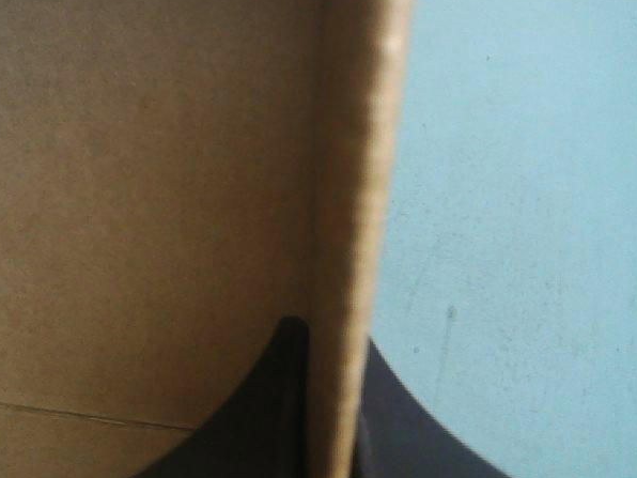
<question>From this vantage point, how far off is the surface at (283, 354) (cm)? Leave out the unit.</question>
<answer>10.0</answer>
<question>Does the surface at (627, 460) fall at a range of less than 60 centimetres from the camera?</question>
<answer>yes</answer>
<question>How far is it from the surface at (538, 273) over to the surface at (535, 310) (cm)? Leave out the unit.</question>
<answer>2.9</answer>
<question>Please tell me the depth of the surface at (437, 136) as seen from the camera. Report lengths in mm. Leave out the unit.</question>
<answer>415</answer>
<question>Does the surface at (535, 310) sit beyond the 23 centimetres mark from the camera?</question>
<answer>yes</answer>
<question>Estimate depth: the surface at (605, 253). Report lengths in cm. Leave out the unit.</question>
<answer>42.1</answer>
